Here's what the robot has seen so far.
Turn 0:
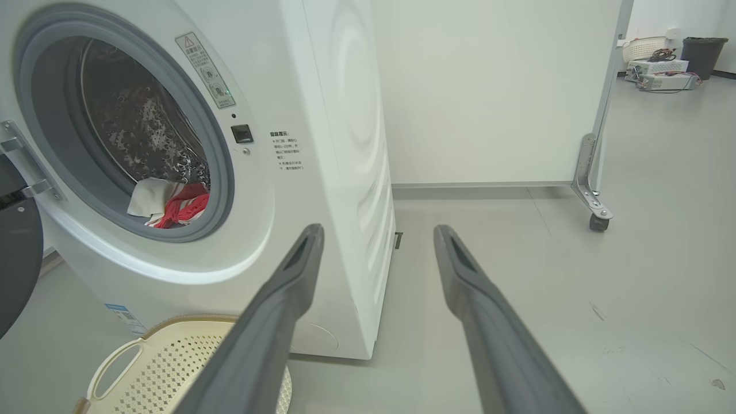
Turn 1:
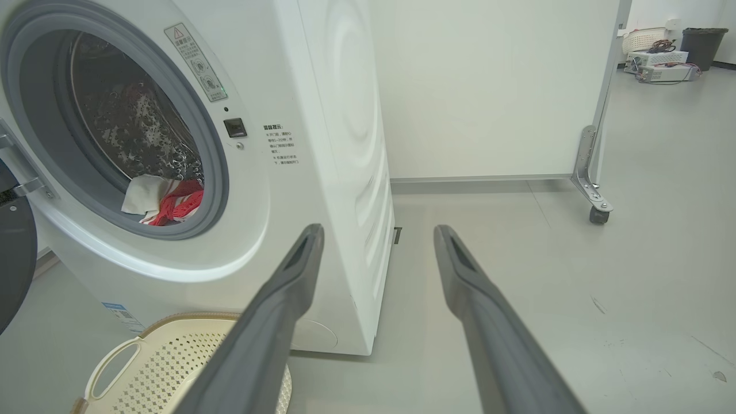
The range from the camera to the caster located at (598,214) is 759 mm.
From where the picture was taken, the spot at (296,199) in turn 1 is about 348 mm away.
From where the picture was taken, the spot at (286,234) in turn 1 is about 386 mm away.
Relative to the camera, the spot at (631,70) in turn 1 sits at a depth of 2131 mm.
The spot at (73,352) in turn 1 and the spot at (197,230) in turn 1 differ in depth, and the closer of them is the spot at (197,230) in turn 1.
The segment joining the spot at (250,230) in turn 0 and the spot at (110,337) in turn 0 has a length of 643 mm.
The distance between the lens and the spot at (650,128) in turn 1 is 1243 mm.
